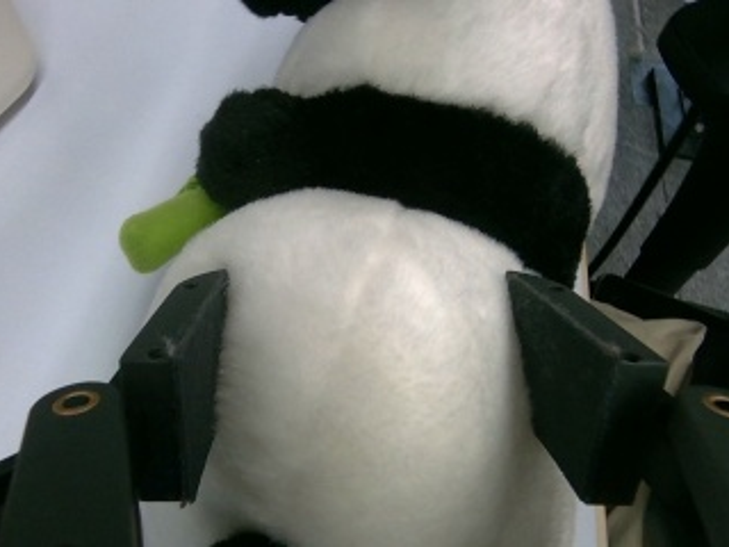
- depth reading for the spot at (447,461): 8.4 cm
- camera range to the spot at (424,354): 8.6 cm
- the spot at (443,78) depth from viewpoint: 10.8 cm
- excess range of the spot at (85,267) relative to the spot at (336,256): 13.2 cm
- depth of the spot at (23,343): 20.5 cm
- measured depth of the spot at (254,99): 12.8 cm
